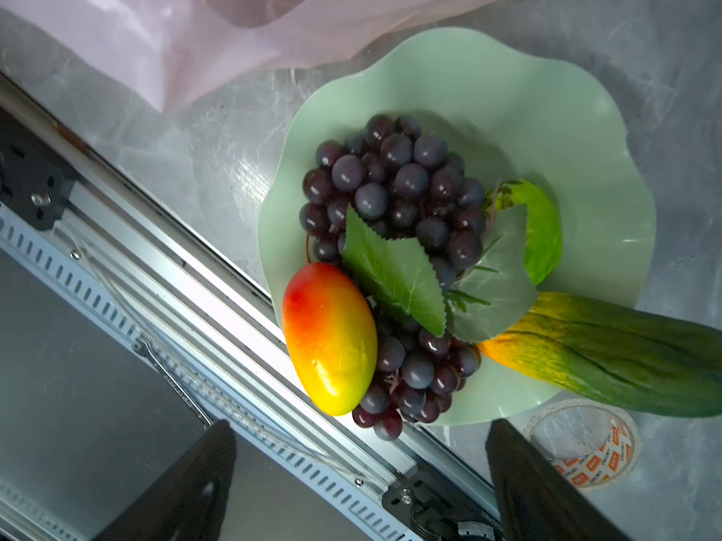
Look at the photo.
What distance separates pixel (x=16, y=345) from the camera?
35.3 centimetres
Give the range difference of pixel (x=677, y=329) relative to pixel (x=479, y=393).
-7.5 centimetres
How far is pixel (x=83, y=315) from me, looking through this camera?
32.3 centimetres
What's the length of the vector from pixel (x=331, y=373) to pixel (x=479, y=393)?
12.8 centimetres
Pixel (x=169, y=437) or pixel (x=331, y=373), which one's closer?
Pixel (x=331, y=373)
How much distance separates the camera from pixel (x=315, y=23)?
14.3 centimetres
